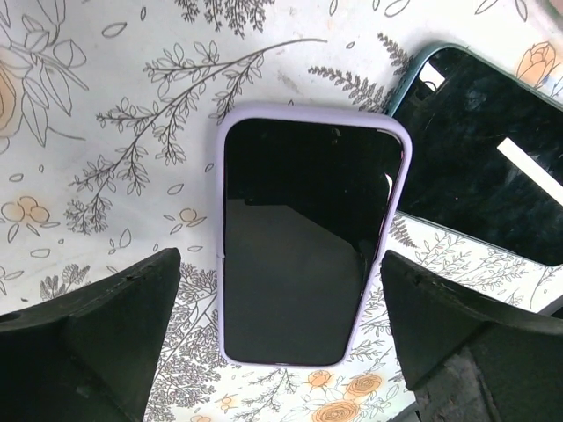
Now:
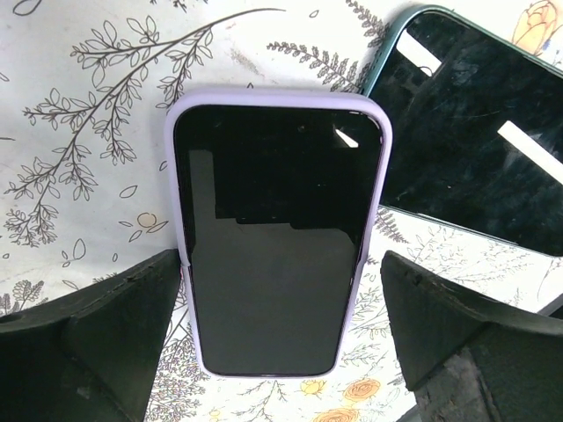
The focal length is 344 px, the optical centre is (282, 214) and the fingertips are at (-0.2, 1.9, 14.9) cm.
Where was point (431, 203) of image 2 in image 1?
[439, 212]
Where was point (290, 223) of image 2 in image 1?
[316, 223]
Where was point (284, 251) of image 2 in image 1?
[309, 248]
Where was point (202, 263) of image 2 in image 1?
[235, 255]
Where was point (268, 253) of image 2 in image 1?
[294, 249]
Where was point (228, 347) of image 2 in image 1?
[247, 336]
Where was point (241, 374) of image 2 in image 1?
[257, 362]
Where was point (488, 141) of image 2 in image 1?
[493, 159]
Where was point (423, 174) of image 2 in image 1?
[434, 186]
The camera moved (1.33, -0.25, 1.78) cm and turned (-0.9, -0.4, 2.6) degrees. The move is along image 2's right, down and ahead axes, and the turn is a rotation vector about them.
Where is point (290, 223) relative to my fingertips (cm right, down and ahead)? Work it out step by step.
Same point in image 1: (316, 223)
Lens distortion: small
Without the rotation = (316, 223) rotated by (0.9, 0.4, -2.6) degrees = (319, 216)
Parallax in x = 319 − 290 = 29 px
Pixels from centre = 319 − 282 = 37 px
Depth = (focal length × move right − pixels from centre × move ahead) / parallax = (344 × 1.33 − 37 × 1.78) / 29 = (457.52 − 65.86) / 29 = 391.66 / 29 = 13.5 cm
Right of the camera = (x − centre x) × depth / focal length = (290 − 282) × 13.5 / 344 = 0.3 cm
Down from the camera = (y − centre y) × depth / focal length = (223 − 214) × 13.5 / 344 = 0.4 cm
From the fingertips = (right, down, depth) − fingertips = (0.3, 0.4, 13.5) − (-0.2, 1.9, 14.9) = (0.5, -1.5, -1.4) cm
Is that point where the fingertips would close? no
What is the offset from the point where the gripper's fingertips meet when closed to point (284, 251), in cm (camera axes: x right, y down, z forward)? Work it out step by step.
Same point in image 1: (309, 248)
Lens distortion: small
Without the rotation = (309, 248) rotated by (0.9, 0.4, -2.6) degrees = (313, 241)
Parallax in x = 313 − 284 = 29 px
Pixels from centre = 313 − 282 = 31 px
Depth = (focal length × move right − pixels from centre × move ahead) / parallax = (344 × 1.33 − 31 × 1.78) / 29 = (457.52 − 55.18) / 29 = 402.34 / 29 = 13.9 cm
Right of the camera = (x − centre x) × depth / focal length = (284 − 282) × 13.9 / 344 = 0.1 cm
Down from the camera = (y − centre y) × depth / focal length = (251 − 214) × 13.9 / 344 = 1.5 cm
From the fingertips = (right, down, depth) − fingertips = (0.1, 1.5, 13.9) − (-0.2, 1.9, 14.9) = (0.3, -0.4, -1.0) cm
Is that point where the fingertips would close? maybe
